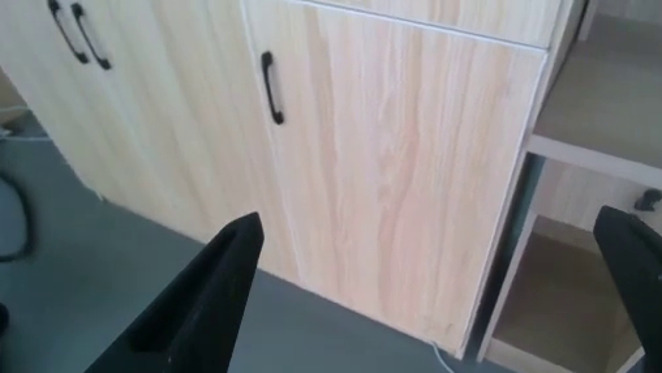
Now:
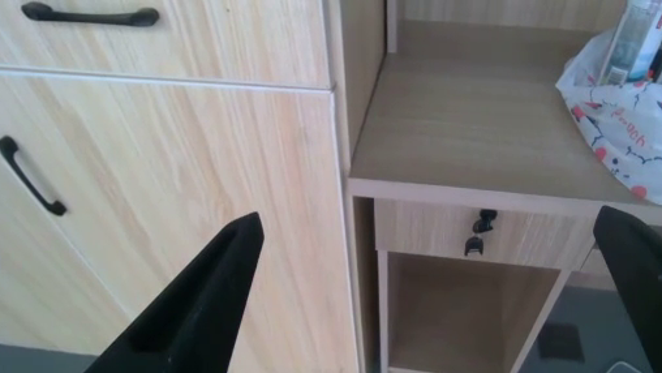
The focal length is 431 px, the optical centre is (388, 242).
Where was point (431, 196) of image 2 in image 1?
[604, 165]
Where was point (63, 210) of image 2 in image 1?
[281, 120]
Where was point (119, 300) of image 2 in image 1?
[288, 212]
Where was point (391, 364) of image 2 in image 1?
[495, 335]
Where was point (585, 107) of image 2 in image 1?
out of view
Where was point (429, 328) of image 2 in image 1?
[537, 314]
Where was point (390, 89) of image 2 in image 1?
[577, 70]
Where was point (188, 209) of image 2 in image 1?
[380, 138]
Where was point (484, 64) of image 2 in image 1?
out of view
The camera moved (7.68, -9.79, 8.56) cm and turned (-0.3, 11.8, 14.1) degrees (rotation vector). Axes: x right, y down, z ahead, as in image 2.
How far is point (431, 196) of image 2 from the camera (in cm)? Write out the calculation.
Match in image 1: (604, 165)
Lens distortion: small
Corrected for the turn = (604, 165) rotated by (0.3, -11.8, -14.1) degrees = (480, 132)
Disparity in y = 132 - 196 = -64 px
Pixels from centre = 132 - 242 = -110 px
Depth = (focal length × move down - pixels from centre × move ahead) / disparity = (431 × (-9.79) - (-110) × 8.56) / (-64) = (-4219.49 - (-941.6)) / (-64) = -3277.89 / (-64) = 51.2 cm
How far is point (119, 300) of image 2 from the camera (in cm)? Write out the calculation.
Match in image 1: (288, 212)
Lens distortion: small
Corrected for the turn = (288, 212) rotated by (0.3, -11.8, -14.1) degrees = (184, 246)
Disparity in x = 184 - 119 = 65 px
Pixels from centre = 184 - 388 = -204 px
Depth = (focal length × move right - pixels from centre × move ahead) / disparity = (431 × 7.68 - (-204) × 8.56) / 65 = (3310.08 - (-1746.24)) / 65 = 5056.32 / 65 = 77.8 cm
